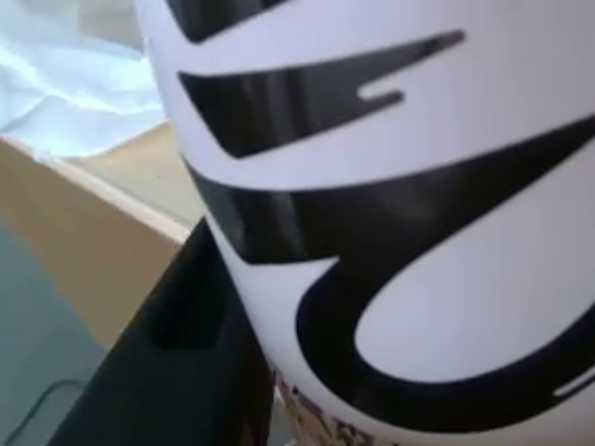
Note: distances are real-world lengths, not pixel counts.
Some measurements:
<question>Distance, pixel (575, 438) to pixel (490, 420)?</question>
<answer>Approximately 1.1 cm</answer>
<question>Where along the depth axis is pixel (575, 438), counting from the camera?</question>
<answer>Approximately 7.3 cm</answer>
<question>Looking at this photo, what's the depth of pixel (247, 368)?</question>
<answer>Approximately 8.5 cm</answer>
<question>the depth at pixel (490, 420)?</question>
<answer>Approximately 7.2 cm</answer>
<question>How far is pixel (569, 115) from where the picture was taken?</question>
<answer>Approximately 5.1 cm</answer>
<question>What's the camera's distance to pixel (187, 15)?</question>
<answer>Approximately 6.0 cm</answer>
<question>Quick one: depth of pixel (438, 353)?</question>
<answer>Approximately 6.8 cm</answer>
